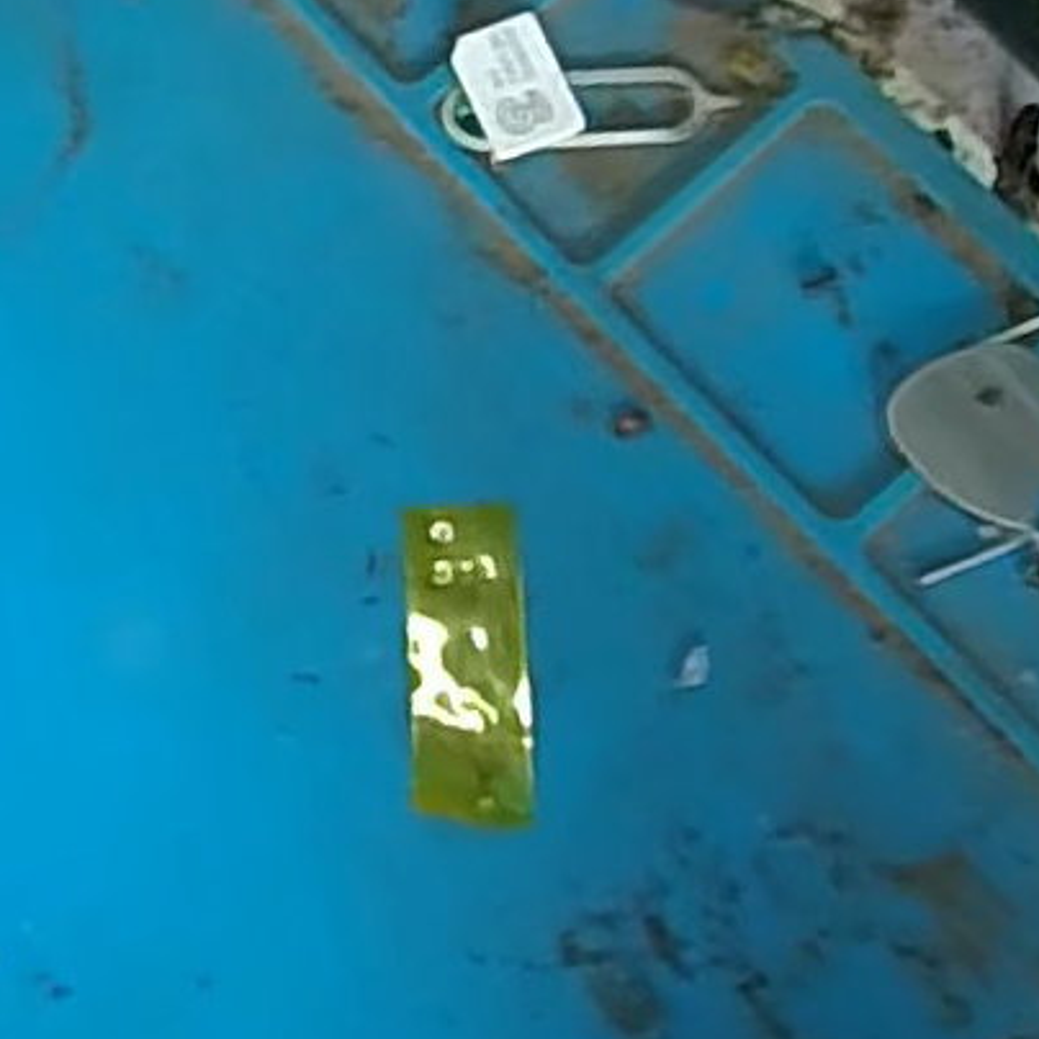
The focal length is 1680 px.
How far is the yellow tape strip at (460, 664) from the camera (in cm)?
14.0
